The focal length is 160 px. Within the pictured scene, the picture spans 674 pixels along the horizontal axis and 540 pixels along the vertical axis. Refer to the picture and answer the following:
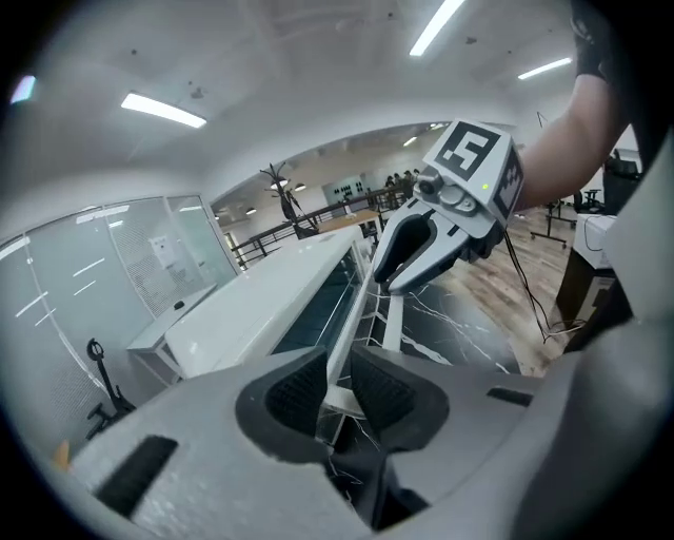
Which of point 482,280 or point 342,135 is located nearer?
point 482,280

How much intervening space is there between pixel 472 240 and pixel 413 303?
388 mm

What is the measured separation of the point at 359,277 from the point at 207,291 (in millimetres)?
1829

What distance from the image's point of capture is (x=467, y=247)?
12.2 centimetres

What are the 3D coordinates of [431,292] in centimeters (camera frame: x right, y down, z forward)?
(31.4, 8.2, 47.2)

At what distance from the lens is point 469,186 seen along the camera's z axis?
98mm

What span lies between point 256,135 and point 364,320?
11.807ft

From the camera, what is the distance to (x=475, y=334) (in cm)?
28.4

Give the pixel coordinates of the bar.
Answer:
(347,348)

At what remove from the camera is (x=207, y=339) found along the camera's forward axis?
0.138m

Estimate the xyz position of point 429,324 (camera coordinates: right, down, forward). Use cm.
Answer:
(24.6, 14.9, 37.0)

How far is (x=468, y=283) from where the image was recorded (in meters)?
1.413

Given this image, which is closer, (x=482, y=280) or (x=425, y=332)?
(x=425, y=332)

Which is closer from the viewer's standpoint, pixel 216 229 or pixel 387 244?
pixel 387 244

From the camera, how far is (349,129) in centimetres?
234.5

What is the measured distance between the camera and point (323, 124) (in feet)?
7.555

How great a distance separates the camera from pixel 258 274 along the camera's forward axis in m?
0.292

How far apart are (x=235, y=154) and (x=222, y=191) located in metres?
0.774
